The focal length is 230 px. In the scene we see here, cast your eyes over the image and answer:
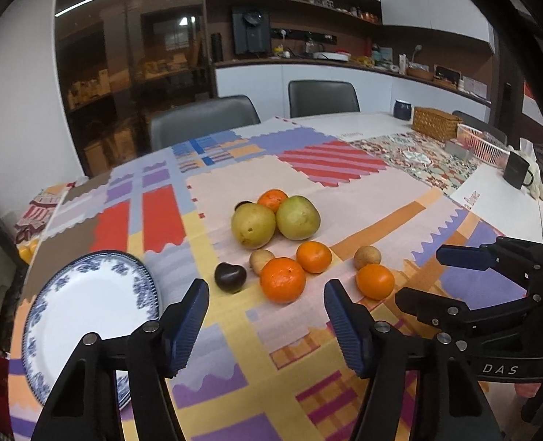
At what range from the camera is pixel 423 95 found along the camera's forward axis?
133.3cm

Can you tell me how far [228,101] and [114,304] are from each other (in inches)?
27.57

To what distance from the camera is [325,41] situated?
1.431 metres

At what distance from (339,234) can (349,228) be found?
0.018m

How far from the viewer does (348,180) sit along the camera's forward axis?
1.199 ft

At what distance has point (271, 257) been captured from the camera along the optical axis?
21.3cm

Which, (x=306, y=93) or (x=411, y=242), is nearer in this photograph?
(x=411, y=242)

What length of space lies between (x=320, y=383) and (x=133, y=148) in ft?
4.573

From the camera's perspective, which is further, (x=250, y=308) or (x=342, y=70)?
(x=342, y=70)

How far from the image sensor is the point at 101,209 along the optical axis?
1.135 feet

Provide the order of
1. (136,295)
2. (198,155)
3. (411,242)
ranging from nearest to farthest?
(136,295) < (411,242) < (198,155)

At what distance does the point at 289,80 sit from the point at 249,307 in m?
1.315

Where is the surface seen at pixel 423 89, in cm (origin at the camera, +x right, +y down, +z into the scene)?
(126.0, -108.6, 130.3)

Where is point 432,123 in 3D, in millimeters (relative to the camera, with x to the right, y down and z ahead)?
(586, -354, 605)

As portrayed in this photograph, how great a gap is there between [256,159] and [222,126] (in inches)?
12.44

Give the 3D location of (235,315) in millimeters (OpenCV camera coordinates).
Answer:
(-31, 84, 185)

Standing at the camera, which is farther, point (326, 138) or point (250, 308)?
point (326, 138)

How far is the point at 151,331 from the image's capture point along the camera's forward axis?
0.222 feet

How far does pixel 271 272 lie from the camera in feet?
0.599

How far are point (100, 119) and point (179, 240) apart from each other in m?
1.213

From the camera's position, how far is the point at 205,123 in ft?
2.147

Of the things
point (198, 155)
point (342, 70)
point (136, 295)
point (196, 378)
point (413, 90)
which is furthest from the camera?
point (413, 90)

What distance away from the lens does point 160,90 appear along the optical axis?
100.7 centimetres
